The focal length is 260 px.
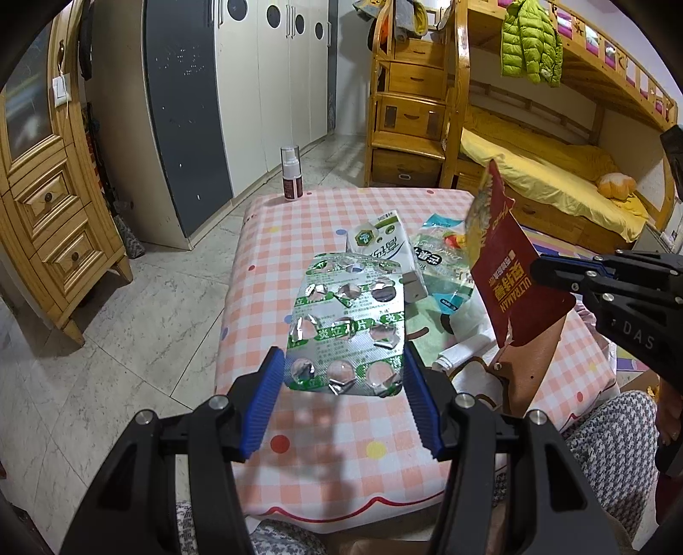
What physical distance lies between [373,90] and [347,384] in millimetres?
1388

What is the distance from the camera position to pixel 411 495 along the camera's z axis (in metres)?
0.143

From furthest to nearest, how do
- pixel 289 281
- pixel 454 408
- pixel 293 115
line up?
pixel 293 115, pixel 289 281, pixel 454 408

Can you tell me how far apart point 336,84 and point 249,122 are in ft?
5.251

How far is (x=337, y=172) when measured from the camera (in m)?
1.639

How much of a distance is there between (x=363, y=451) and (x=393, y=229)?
0.209 meters

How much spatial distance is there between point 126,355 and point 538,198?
78.82 inches

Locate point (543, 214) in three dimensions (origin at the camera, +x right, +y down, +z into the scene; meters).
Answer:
(1.175, -0.429, 1.148)

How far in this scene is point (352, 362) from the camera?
11.4 centimetres

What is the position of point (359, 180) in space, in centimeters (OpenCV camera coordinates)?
(11.7, -68.0, 155.1)

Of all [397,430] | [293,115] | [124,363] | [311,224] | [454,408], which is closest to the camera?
[454,408]

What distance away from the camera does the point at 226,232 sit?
1.128m

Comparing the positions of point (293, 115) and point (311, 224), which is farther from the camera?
point (293, 115)

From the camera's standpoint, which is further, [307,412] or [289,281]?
[289,281]

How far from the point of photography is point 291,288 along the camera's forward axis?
28.6cm

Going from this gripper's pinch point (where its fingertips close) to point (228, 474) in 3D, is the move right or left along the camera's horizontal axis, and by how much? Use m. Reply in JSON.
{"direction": "left", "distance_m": 0.027}

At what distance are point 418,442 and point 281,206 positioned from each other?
39.4 centimetres

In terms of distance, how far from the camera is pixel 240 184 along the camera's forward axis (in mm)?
1262

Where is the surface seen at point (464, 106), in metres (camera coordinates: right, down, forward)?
(0.602, -0.886, 0.950)

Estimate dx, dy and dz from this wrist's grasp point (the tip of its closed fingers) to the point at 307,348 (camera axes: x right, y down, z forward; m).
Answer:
(-0.015, -0.007, -0.010)

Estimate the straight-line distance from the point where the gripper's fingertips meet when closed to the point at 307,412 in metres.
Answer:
0.090

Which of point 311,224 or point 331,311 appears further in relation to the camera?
point 311,224

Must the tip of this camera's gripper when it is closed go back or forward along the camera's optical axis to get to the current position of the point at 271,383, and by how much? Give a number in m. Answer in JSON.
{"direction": "back", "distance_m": 0.032}

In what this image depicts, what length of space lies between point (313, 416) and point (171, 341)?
73.8cm

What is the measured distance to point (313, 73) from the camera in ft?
5.131

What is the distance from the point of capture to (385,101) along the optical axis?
1.310 meters

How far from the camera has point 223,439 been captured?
0.062 meters
